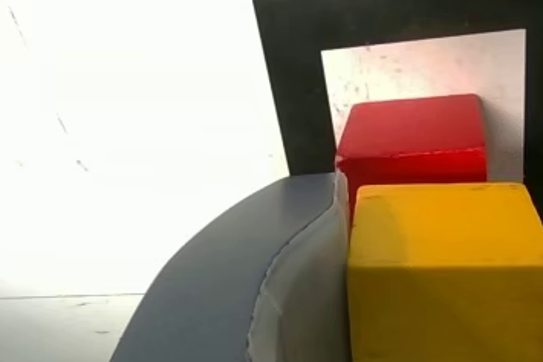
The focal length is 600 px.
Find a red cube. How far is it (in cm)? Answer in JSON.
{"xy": [409, 141], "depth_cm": 16.4}
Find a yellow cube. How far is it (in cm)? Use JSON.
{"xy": [450, 263], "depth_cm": 11.0}
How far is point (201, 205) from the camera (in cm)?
22.2
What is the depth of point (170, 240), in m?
0.233
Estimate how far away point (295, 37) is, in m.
0.183
